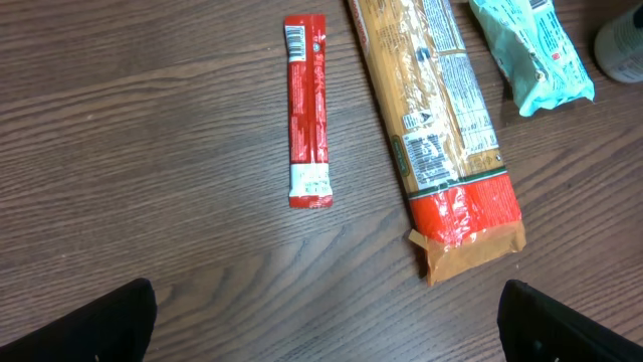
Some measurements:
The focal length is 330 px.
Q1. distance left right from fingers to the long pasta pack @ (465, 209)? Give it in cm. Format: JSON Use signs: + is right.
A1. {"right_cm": 10.8}

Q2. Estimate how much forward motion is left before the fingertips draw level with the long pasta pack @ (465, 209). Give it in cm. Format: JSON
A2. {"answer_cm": 14.1}

